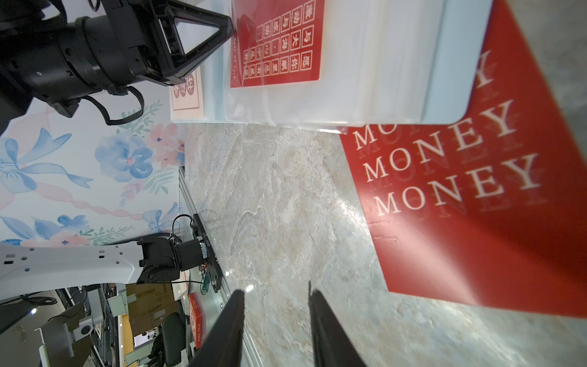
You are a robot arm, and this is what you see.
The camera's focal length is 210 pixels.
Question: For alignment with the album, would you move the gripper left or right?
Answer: right

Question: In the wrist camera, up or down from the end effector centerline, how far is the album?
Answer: 8.5cm up

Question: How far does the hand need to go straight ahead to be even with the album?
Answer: about 4.7cm

